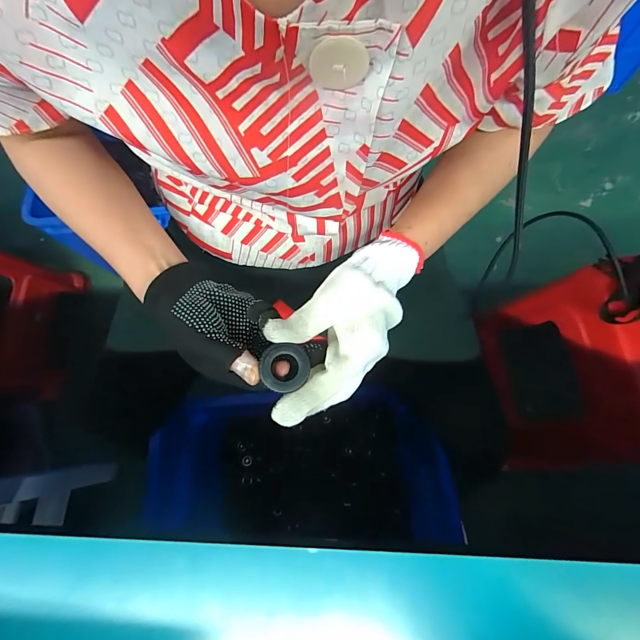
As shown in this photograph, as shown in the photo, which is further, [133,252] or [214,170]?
[133,252]

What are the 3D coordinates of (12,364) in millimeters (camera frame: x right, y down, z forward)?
(-776, 111, 851)

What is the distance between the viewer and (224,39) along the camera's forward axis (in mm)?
163

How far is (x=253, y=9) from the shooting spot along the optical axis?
14.1 centimetres

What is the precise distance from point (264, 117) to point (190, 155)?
0.170 feet

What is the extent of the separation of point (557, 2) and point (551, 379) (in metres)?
0.543

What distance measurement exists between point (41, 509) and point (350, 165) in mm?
931

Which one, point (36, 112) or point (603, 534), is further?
point (603, 534)

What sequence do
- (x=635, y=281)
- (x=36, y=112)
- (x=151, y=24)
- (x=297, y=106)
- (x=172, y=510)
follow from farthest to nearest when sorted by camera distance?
(x=172, y=510) → (x=635, y=281) → (x=36, y=112) → (x=297, y=106) → (x=151, y=24)

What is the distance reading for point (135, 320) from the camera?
48.0 centimetres

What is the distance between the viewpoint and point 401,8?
15.2 cm

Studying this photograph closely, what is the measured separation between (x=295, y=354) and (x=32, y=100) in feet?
0.889

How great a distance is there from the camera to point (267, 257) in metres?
0.339

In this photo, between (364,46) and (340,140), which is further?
(340,140)

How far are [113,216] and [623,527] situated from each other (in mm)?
689

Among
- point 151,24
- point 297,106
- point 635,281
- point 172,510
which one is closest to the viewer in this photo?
point 151,24

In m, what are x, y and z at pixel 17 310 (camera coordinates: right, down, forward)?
(-0.787, -0.026, 0.873)

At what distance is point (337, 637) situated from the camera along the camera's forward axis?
1.690 ft

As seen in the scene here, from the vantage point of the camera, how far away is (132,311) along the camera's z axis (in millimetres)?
486

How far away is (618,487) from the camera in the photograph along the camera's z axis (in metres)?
0.464

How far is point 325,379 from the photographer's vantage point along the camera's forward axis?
0.249 meters

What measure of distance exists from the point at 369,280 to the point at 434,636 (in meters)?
0.543

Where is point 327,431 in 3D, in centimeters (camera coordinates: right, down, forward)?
(1.7, 27.3, 84.8)
